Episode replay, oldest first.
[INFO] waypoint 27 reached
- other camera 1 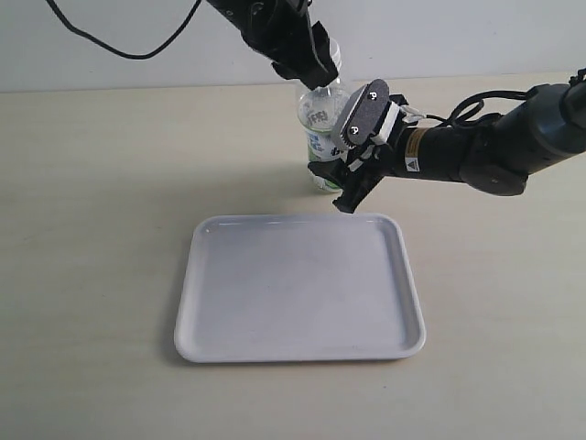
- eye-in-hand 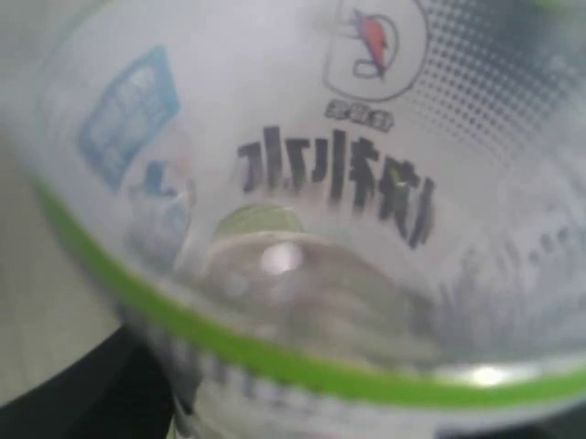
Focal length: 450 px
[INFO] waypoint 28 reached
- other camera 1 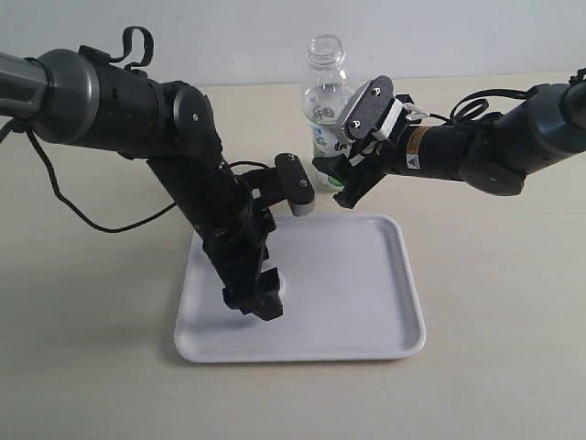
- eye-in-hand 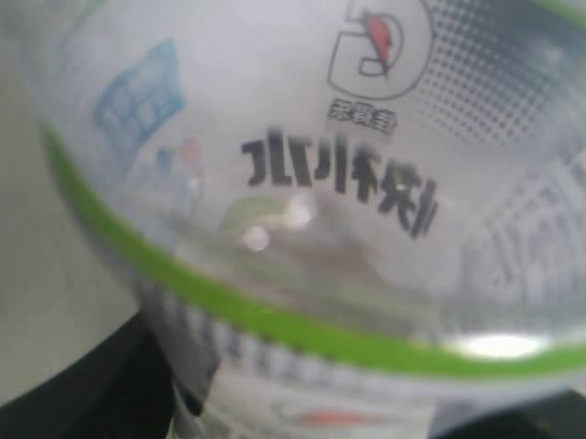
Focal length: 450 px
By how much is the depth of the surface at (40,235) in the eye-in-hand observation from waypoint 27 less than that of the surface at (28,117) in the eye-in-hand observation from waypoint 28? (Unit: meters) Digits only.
0.027
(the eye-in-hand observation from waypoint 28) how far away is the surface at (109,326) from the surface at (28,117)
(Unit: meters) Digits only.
0.101
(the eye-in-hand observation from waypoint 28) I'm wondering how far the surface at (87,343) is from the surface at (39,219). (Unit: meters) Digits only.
0.053
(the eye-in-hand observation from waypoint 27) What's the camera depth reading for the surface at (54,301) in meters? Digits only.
0.156
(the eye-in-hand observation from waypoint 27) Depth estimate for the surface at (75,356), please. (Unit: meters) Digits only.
0.148
